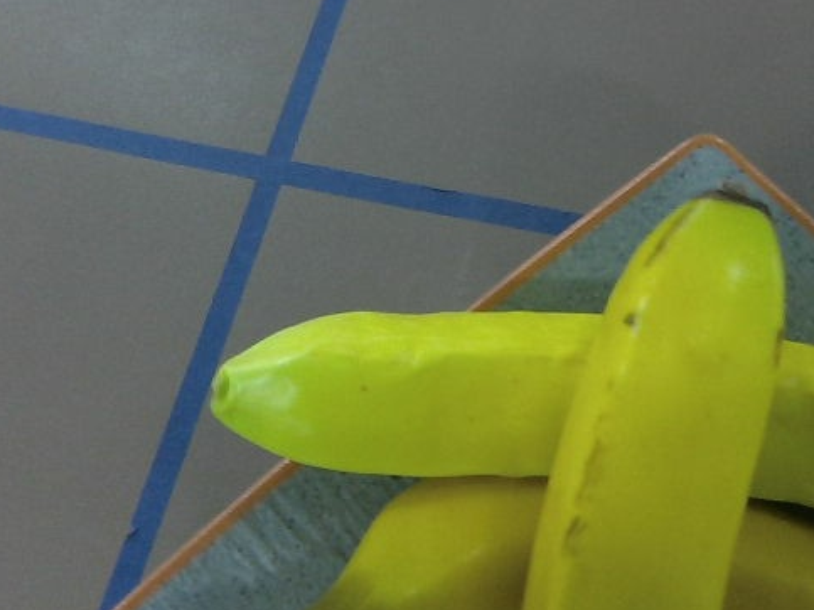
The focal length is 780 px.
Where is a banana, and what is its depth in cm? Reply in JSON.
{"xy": [659, 444], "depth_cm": 11.2}
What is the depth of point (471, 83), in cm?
30.3
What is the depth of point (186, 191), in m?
0.298
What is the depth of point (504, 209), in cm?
28.3
